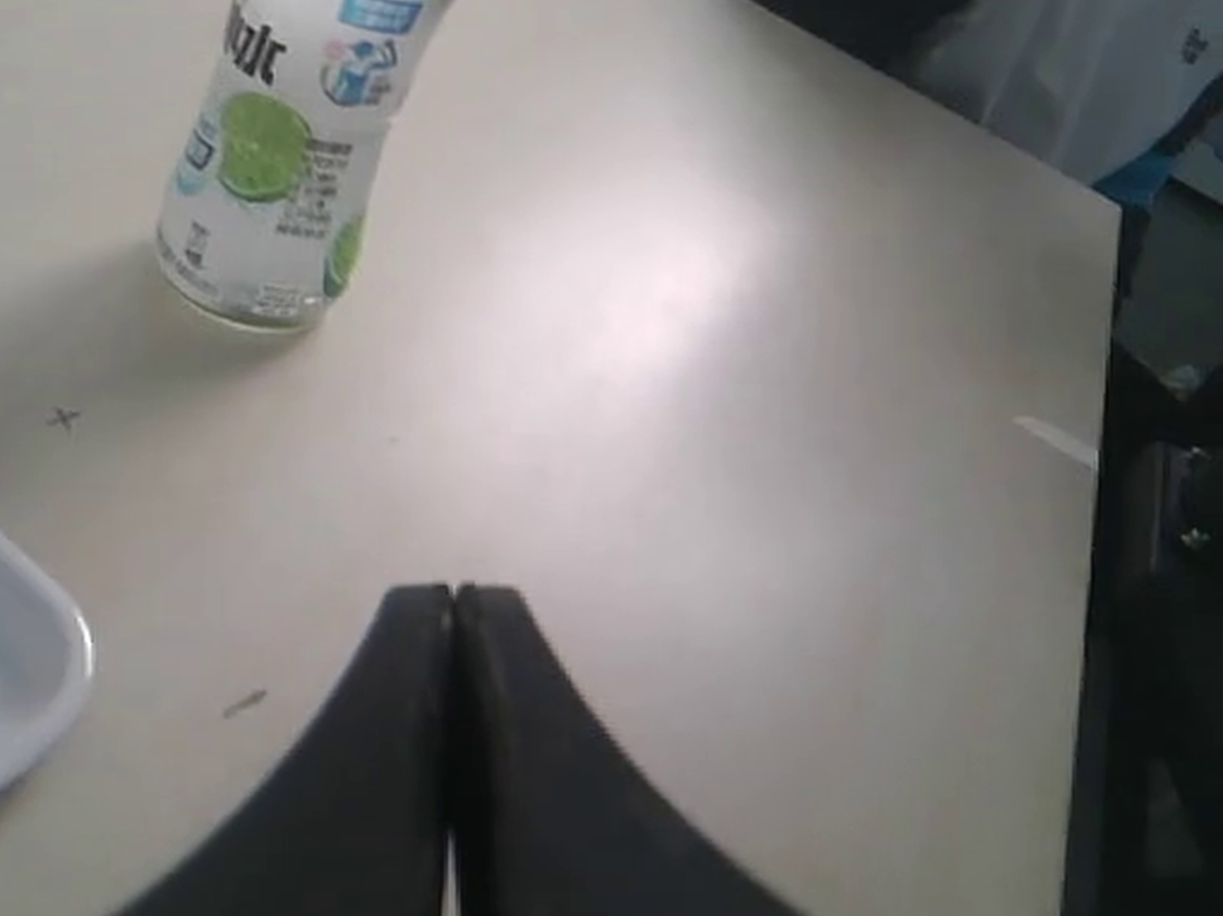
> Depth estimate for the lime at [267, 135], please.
Around 355 mm.
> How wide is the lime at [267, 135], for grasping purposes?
Somewhere near 25 mm.
